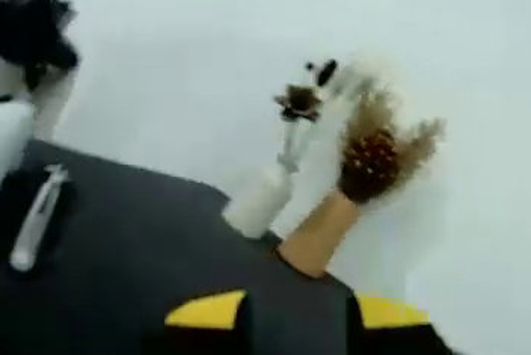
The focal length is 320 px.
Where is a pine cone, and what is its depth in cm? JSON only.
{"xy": [370, 159], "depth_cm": 48.1}
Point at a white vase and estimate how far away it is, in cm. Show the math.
Pixel: (257, 207)
Edge pixels: (248, 186), (278, 215)
Size in pixels = sqrt((278 - 248)**2 + (215 - 186)**2) = 42 px
Actual size ~ 6.8 cm
Distance = focal length * actual size / size in pixels = 320 * 6.8 / 42 = 51.8 cm
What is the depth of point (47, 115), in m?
0.812
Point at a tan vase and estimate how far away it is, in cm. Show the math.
Pixel: (310, 246)
Edge pixels: (305, 217), (337, 247)
Size in pixels = sqrt((337 - 305)**2 + (247 - 217)**2) = 44 px
Actual size ~ 7.1 cm
Distance = focal length * actual size / size in pixels = 320 * 7.1 / 44 = 51.6 cm
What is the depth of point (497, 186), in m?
0.603
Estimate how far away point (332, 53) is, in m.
0.718
